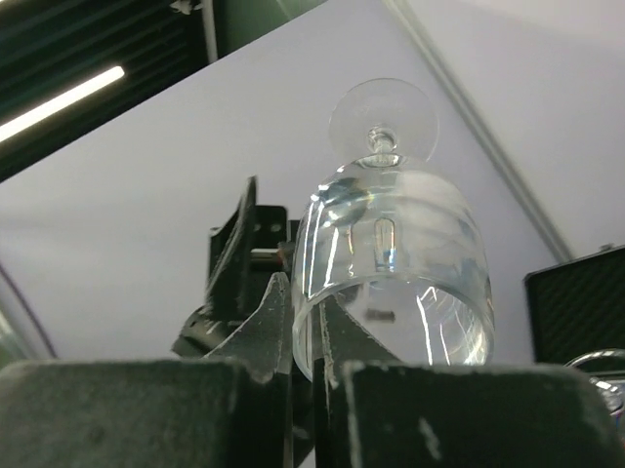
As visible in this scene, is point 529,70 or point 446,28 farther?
point 446,28

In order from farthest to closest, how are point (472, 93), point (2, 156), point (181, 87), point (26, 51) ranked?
point (2, 156)
point (26, 51)
point (472, 93)
point (181, 87)

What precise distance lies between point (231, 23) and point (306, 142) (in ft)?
6.099

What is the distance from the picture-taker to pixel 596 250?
0.866m

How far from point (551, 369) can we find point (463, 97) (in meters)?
0.995

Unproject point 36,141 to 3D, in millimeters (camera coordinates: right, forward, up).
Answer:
(-1762, 2662, 589)

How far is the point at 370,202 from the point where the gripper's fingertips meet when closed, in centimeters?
3.9

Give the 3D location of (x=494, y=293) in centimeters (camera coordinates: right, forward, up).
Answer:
(39.7, 92.0, -13.1)

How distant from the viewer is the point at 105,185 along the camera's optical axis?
2.663 ft

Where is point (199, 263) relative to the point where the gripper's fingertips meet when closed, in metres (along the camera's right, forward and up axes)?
(-0.218, 0.676, -0.041)

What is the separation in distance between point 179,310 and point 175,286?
1.88 inches

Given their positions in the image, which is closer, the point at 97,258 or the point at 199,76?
the point at 97,258

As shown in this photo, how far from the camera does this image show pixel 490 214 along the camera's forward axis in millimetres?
934

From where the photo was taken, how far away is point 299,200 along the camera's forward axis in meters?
0.870

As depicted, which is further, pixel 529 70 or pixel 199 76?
pixel 199 76

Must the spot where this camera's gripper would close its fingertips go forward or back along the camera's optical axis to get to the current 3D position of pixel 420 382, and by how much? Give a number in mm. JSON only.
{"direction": "back", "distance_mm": 116}

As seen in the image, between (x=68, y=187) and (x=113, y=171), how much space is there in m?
0.088

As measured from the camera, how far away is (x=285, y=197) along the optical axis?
86.6 centimetres

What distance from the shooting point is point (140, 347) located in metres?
0.796

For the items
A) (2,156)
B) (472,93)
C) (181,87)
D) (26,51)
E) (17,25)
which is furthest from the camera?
(2,156)

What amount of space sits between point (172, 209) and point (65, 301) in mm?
261

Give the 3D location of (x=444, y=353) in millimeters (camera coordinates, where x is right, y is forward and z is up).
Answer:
(44, 142, -40)

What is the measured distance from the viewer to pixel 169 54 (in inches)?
107.33

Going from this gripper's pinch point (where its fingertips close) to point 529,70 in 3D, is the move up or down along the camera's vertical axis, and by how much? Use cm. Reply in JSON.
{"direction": "up", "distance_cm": 31.3}

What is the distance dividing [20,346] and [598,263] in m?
1.034

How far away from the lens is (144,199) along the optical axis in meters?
0.821

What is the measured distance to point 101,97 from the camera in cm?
269.4
